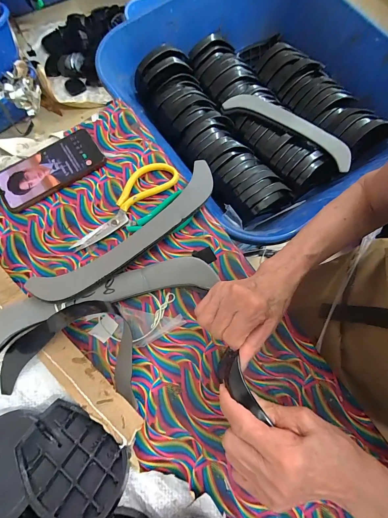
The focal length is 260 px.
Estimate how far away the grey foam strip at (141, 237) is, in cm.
35.9
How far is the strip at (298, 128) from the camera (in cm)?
55.7
